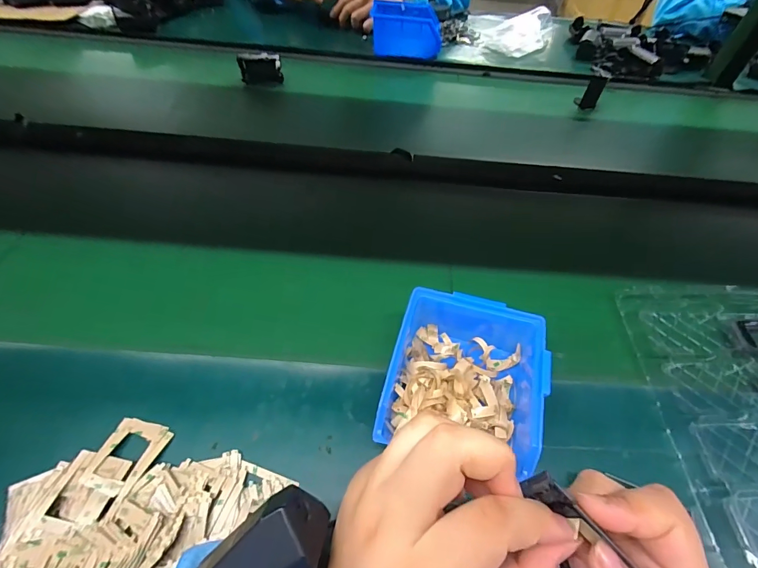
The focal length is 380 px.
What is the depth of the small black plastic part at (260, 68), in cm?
66.2
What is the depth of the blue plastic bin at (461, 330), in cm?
32.9
